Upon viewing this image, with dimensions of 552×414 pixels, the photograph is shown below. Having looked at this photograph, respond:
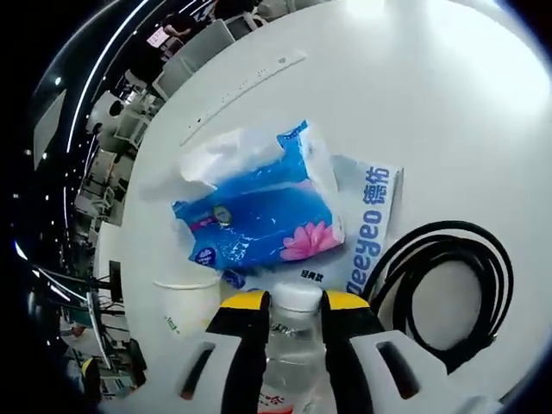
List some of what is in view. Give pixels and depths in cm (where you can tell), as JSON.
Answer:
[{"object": "water bottle", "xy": [290, 379]}, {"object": "white cap", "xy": [296, 297], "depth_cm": 10.0}, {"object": "coiled black cable", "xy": [448, 290]}, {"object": "blue tissue pack", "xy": [260, 210], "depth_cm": 11.6}, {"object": "flat blue-and-white packet", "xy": [371, 228], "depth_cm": 11.5}]

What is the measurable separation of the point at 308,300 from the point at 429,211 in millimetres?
114

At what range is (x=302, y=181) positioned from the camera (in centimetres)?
10.0

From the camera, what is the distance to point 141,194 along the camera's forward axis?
1.288 feet

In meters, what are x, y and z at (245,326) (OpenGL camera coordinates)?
(-0.020, -0.052, -0.068)

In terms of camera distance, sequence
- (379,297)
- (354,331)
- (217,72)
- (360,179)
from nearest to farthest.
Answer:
1. (354,331)
2. (379,297)
3. (360,179)
4. (217,72)

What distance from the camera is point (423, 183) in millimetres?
122

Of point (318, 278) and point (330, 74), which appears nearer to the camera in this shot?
point (318, 278)

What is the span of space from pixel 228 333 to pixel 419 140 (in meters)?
0.201

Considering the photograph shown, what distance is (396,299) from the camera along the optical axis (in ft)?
0.330

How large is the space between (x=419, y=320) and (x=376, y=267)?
0.209ft

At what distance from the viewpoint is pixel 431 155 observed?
123 mm

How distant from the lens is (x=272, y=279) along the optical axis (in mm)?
143

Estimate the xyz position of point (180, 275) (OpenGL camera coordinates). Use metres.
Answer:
(-0.159, -0.093, -0.217)

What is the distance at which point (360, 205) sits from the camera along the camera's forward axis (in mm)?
123

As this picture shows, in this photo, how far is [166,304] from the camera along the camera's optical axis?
0.112 metres

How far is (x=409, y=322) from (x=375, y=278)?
0.149 feet
